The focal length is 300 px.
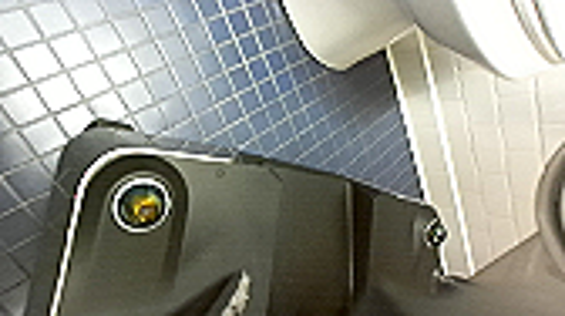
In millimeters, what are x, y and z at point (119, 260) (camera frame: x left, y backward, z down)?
(154, -290, 91)

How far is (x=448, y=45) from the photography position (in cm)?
49.2

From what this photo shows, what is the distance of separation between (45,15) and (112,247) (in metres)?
0.409

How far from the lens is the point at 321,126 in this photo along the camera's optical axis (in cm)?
78.7

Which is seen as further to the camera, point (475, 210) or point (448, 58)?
point (475, 210)

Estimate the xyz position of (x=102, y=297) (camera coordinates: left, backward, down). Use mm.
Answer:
(165, -282, 123)

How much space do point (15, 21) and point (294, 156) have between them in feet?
1.834

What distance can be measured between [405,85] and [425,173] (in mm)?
316

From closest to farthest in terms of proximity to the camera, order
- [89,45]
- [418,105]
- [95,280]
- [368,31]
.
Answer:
[95,280]
[89,45]
[368,31]
[418,105]

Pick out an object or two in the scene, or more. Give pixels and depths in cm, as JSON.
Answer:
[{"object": "toilet bowl", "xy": [361, 28], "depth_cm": 62.8}, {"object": "blue tiled floor", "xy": [210, 75], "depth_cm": 61.1}]

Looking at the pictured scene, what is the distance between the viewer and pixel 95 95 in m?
0.506

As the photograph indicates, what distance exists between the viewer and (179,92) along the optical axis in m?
0.580

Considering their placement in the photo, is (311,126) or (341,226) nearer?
(341,226)

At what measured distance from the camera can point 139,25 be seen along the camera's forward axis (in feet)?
1.739

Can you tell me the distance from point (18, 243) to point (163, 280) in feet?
1.074

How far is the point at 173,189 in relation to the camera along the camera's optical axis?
1.052ft

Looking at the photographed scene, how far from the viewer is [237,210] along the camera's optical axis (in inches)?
14.40

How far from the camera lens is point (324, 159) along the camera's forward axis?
2.631 ft
